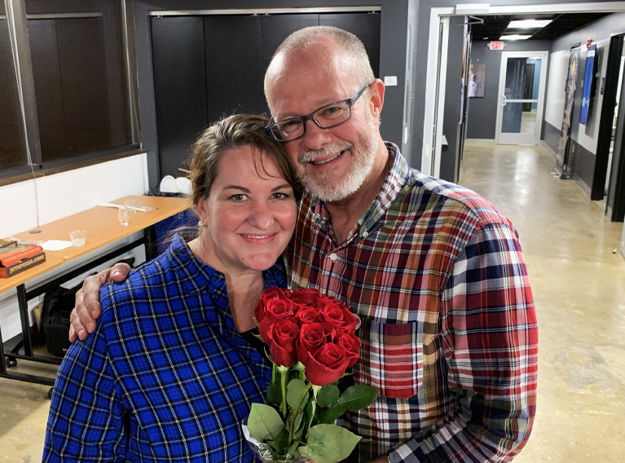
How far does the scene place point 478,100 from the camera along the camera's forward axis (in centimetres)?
1552

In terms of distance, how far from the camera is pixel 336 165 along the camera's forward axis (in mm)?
1335

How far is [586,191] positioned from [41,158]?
8196 millimetres

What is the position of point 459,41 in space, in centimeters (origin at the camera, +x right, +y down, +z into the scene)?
(201, -261, 723)

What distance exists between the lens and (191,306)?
1225 millimetres

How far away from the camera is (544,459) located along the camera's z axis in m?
2.81

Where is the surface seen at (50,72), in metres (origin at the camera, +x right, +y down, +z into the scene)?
(-2.21, -1.34, 4.47)

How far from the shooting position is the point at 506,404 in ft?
3.68

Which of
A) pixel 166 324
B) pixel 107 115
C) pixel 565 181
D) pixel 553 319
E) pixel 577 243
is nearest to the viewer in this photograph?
pixel 166 324

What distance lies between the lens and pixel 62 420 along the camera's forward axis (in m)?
1.12

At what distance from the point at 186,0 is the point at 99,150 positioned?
5.86ft

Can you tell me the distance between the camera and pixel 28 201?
402 centimetres

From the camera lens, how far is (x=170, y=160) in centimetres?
586

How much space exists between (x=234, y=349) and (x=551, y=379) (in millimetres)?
3030

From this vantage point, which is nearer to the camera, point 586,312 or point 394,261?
point 394,261

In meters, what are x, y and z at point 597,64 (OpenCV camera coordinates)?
(4.56, -2.66, 8.44)

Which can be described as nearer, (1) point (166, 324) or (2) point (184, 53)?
(1) point (166, 324)

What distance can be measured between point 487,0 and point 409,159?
180cm

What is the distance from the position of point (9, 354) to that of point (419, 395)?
3.38 meters

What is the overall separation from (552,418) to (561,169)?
848 cm

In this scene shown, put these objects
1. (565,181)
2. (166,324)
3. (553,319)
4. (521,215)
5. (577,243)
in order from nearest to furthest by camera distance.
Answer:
1. (166,324)
2. (553,319)
3. (577,243)
4. (521,215)
5. (565,181)

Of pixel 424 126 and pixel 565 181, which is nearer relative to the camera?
pixel 424 126

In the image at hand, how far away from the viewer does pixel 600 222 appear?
286 inches
